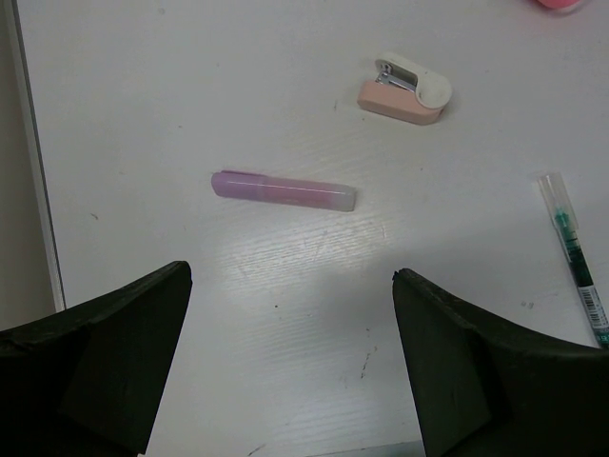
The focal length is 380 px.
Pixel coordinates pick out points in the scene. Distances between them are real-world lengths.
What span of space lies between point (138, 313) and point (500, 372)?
0.092m

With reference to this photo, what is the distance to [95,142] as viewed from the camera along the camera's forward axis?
355 millimetres

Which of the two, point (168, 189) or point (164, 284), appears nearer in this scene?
point (164, 284)

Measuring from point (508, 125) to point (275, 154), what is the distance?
184 mm

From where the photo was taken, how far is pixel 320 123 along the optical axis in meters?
0.311

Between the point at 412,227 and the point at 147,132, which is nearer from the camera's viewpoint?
the point at 412,227

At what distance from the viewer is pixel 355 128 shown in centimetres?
30.5

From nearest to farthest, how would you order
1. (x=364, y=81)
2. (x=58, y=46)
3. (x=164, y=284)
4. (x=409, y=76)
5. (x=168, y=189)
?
(x=164, y=284) → (x=409, y=76) → (x=364, y=81) → (x=168, y=189) → (x=58, y=46)

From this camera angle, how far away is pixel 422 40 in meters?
0.298

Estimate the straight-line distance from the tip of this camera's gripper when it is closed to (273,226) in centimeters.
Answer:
16.7

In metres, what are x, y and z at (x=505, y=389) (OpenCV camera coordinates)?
(0.035, 0.028, 0.065)

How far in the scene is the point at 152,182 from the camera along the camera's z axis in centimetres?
33.9

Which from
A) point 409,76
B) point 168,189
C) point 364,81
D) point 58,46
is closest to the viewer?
point 409,76

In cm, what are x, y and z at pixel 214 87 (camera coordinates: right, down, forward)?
(-8.0, -12.9, 33.3)

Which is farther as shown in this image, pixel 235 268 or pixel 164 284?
pixel 235 268

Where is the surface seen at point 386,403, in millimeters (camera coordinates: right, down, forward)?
(64, 132, 288)

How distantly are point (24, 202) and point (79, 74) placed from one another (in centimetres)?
14.4

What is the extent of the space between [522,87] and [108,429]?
0.327 meters

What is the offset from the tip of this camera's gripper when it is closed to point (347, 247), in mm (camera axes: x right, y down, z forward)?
(41, -5, 151)

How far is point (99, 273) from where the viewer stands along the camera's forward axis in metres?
0.345

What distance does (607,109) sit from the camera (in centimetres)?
26.9

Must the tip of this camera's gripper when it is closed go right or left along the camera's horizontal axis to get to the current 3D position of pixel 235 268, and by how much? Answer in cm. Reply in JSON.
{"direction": "left", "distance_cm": 5.3}

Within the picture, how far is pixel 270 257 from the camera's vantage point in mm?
313

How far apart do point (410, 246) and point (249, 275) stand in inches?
5.26

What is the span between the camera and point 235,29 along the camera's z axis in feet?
1.089

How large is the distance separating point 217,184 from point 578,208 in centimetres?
27.4

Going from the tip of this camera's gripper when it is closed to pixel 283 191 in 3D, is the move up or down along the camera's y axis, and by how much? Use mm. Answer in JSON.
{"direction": "up", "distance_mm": 49}
